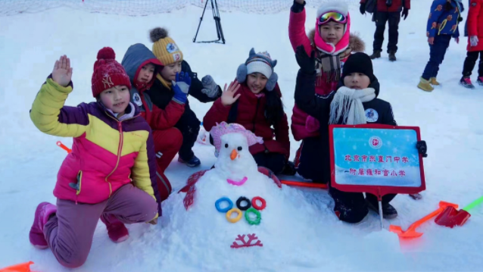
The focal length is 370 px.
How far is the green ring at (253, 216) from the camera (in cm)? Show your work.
Edges: (252, 207), (252, 224)
Real size ≈ 9.9 cm
Size in the image = 224 - 207 = 17 px
Distance = focal length * real size / size in the image = 370 * 9.9 / 17 = 215.5 cm
